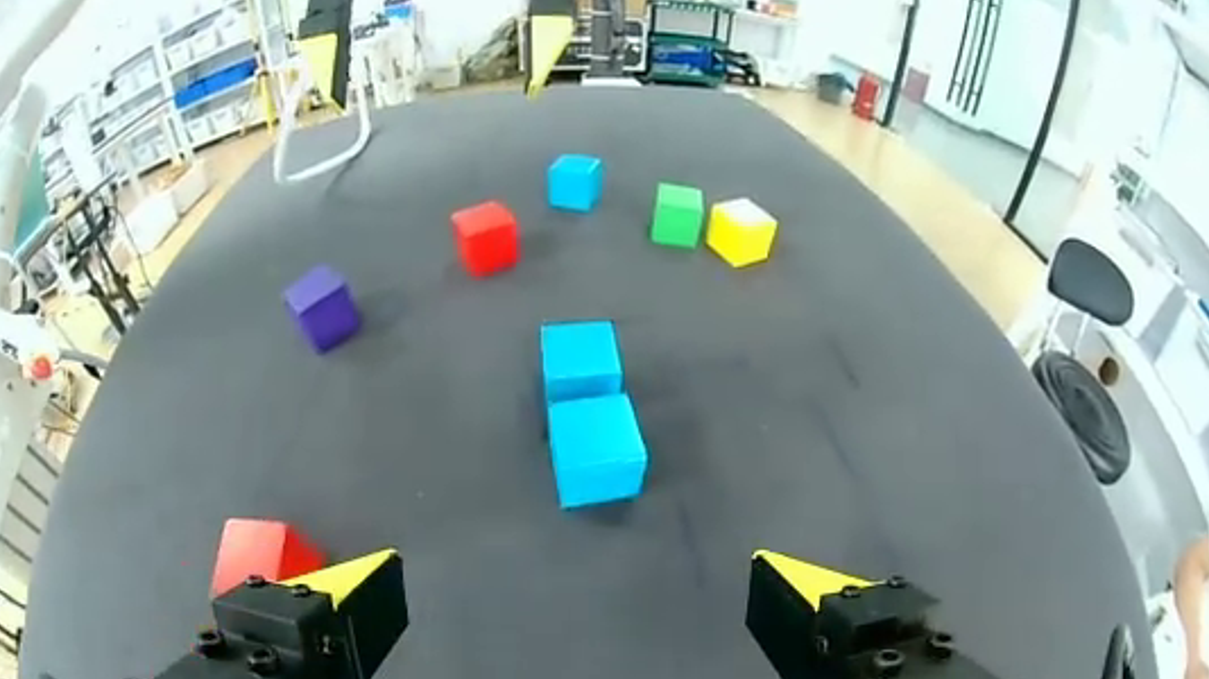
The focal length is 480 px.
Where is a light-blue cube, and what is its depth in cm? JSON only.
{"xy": [596, 447], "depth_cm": 16.5}
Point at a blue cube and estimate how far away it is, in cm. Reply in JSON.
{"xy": [582, 351], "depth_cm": 19.3}
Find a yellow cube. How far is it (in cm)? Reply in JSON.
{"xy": [739, 231], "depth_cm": 27.1}
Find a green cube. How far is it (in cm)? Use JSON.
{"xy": [678, 225], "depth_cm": 28.8}
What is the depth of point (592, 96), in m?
0.521
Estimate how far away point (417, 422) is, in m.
0.203
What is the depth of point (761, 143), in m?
0.441
